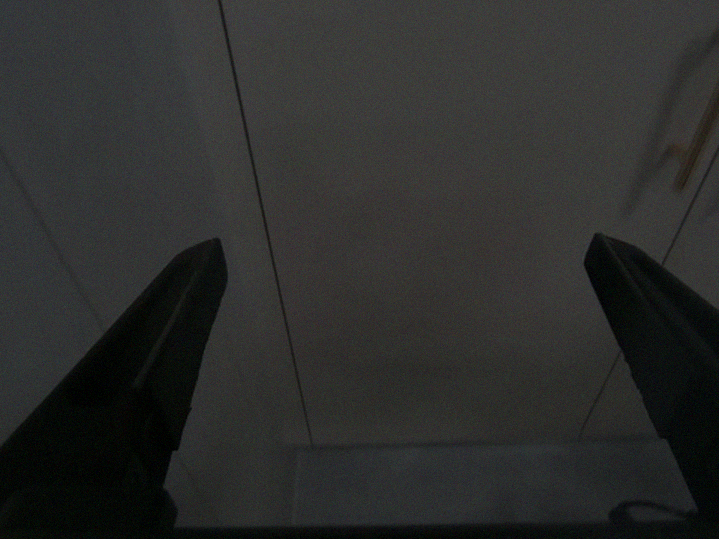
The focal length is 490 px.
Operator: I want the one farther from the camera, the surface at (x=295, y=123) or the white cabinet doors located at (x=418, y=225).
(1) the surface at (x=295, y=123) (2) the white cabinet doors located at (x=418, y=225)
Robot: (2)
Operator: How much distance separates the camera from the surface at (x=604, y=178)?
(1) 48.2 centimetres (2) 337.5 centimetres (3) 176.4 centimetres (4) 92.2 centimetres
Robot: (1)
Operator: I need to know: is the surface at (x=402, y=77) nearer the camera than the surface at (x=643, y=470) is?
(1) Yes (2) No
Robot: (1)
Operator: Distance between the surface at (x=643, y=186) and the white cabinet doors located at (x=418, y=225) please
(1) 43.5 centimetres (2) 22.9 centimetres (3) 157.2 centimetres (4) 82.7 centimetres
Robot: (2)
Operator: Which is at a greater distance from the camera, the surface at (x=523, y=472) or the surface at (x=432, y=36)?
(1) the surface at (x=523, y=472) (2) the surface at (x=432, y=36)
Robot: (1)
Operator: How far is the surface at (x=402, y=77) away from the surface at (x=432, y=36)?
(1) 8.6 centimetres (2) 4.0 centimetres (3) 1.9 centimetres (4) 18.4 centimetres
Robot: (2)
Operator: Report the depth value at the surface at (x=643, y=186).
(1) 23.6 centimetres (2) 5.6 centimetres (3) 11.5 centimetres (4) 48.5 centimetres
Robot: (4)
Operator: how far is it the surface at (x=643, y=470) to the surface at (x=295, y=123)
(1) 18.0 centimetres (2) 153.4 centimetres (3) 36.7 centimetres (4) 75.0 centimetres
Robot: (4)
